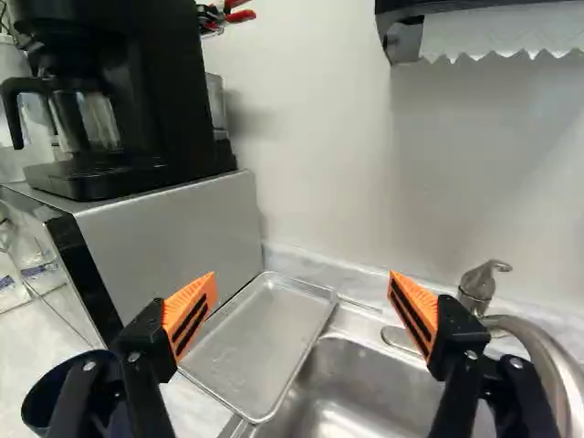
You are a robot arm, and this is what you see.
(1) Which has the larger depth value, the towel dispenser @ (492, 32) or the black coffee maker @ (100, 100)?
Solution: It's the black coffee maker.
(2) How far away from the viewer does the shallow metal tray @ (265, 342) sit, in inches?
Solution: It's roughly 18.5 in from the lens.
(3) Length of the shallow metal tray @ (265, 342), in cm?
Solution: Looks like 32.4 cm.
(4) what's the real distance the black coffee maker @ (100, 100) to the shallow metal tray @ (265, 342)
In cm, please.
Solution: 56.1 cm or so.
